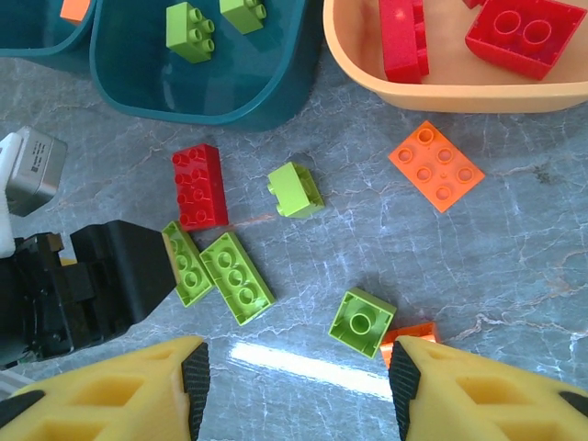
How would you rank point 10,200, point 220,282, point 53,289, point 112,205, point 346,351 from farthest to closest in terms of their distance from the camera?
1. point 112,205
2. point 220,282
3. point 346,351
4. point 10,200
5. point 53,289

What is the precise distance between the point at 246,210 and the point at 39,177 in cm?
13.3

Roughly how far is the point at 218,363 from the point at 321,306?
101 millimetres

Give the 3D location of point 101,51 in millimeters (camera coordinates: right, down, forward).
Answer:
(-144, -121, 261)

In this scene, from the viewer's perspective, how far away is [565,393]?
6.3cm

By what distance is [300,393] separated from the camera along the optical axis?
10.18 inches

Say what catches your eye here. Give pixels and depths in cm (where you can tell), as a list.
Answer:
- orange lego (415, 332)
- small upturned green lego (361, 322): 22.7 cm
- green cube (296, 189): 23.1 cm

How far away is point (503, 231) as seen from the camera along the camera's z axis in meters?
0.214

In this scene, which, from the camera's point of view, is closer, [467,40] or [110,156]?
[467,40]

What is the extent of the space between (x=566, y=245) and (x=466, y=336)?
77mm

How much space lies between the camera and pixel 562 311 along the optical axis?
0.661 feet

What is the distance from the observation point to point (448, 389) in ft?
0.210

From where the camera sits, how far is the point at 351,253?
0.815 feet

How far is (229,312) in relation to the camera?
0.283m

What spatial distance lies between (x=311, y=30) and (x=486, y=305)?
0.198 m

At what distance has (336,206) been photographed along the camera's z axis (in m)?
0.253

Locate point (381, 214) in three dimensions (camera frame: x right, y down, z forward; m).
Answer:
(0.056, -0.002, 0.241)

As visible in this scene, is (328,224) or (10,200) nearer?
(10,200)
